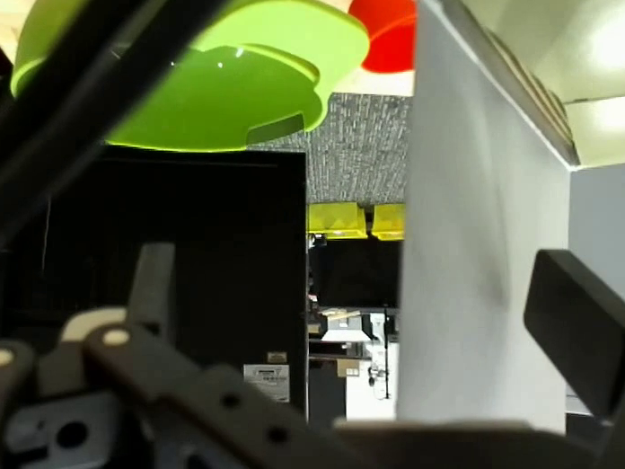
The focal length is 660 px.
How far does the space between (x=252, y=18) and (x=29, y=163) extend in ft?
0.676

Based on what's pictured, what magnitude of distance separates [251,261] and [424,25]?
1.230 metres

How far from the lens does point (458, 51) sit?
141mm

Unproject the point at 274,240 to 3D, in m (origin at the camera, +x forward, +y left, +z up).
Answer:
(1.359, 0.080, -0.012)

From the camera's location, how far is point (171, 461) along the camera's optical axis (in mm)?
95

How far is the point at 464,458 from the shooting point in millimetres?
95

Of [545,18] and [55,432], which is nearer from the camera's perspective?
[55,432]

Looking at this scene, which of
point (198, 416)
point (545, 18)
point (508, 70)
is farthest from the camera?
point (508, 70)

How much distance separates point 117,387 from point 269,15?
22.2cm

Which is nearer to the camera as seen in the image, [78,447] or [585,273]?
[78,447]

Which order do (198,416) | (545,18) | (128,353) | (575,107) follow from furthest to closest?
(575,107)
(545,18)
(128,353)
(198,416)

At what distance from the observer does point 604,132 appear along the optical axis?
20.9cm

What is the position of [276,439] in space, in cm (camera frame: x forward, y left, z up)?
(8.6, 0.5, -2.6)

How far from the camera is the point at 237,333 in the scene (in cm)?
131.7

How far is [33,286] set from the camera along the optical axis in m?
1.323

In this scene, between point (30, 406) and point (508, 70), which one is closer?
point (30, 406)

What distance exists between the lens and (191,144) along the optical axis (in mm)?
472

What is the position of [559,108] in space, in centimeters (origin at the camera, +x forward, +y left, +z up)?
(18.8, -6.7, 3.5)

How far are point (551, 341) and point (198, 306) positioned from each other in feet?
3.956

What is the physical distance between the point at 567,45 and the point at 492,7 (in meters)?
0.026

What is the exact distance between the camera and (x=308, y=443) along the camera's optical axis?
8.6cm

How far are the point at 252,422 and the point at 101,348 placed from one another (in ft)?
0.114

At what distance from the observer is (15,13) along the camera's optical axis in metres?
0.454
